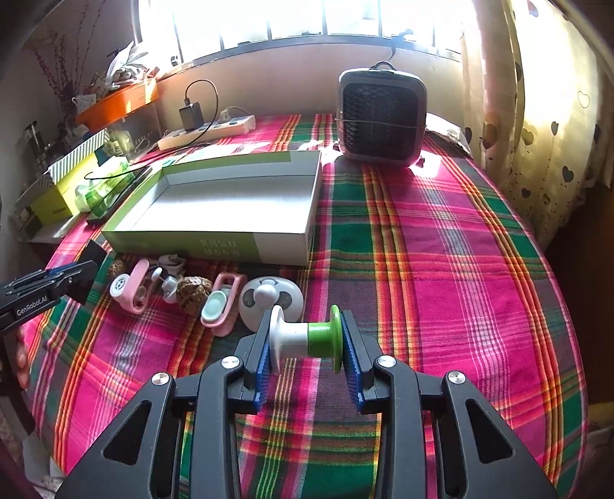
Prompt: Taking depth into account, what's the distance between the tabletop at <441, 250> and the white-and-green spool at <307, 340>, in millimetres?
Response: The 3D distance between the tabletop at <441, 250> and the white-and-green spool at <307, 340> comes to 159 mm.

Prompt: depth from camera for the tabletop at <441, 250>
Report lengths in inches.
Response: Along the camera's viewing axis, the tabletop at <441, 250> is 7.4 in out.

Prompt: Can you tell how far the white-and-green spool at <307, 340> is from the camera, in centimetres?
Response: From where the picture was taken, the white-and-green spool at <307, 340> is about 9.5 cm away.

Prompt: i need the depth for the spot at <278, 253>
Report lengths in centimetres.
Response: In this image, the depth of the spot at <278, 253> is roughly 17.9 cm.

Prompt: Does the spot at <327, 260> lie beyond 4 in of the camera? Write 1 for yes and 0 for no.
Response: 1

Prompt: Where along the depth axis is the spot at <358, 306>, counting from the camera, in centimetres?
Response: Along the camera's viewing axis, the spot at <358, 306> is 16.1 cm out.

